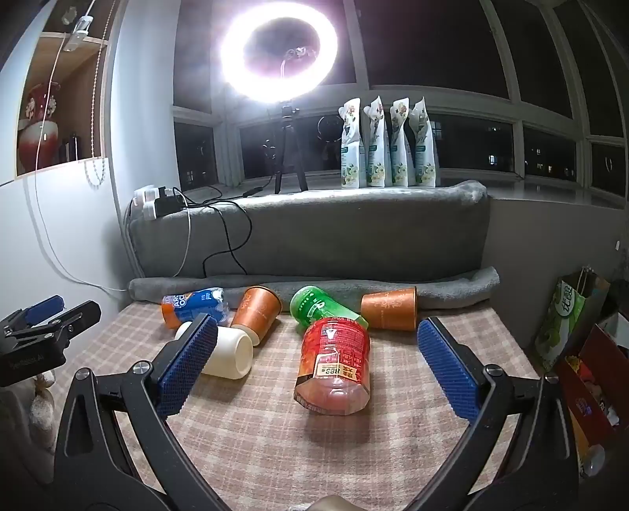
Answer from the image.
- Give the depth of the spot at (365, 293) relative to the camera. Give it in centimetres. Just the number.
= 39.8
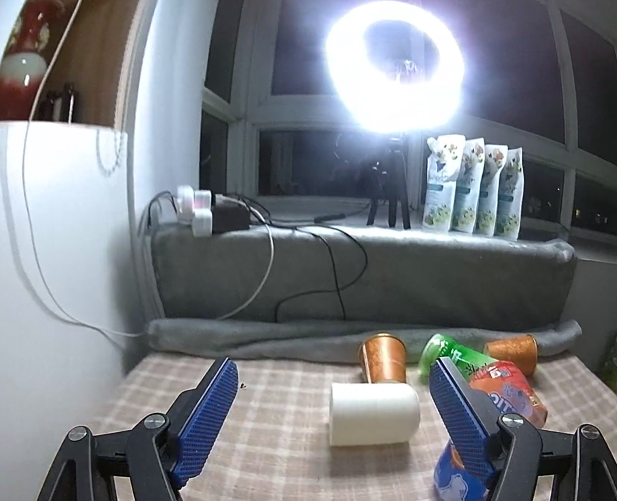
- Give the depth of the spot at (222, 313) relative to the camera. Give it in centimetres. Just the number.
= 50.6
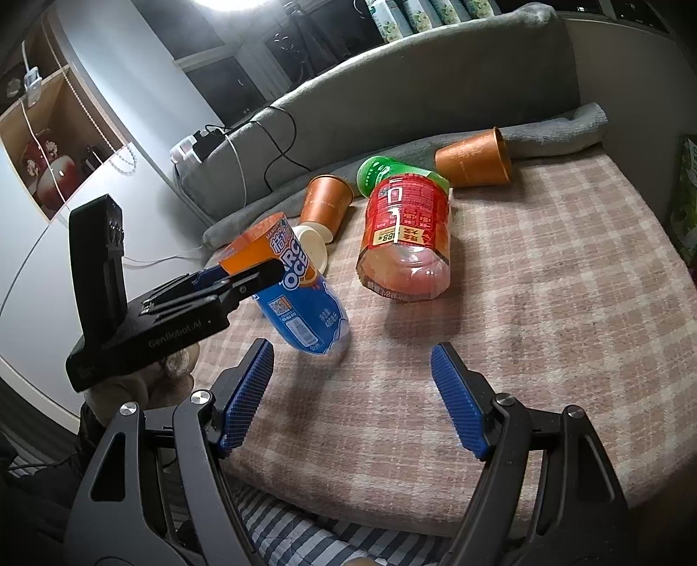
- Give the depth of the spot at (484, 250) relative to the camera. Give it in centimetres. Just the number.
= 23.6
